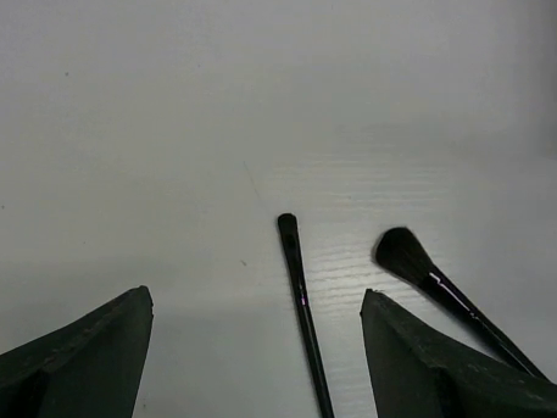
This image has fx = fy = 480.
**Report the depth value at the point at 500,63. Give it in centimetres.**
29.9cm from the camera.

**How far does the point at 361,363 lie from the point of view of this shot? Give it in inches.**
Maybe 10.2in.

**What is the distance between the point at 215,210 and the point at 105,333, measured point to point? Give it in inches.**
6.4in

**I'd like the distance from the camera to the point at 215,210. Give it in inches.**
Estimated at 10.6in.

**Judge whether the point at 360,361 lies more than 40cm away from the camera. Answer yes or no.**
no

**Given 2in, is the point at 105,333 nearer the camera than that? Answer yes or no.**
no

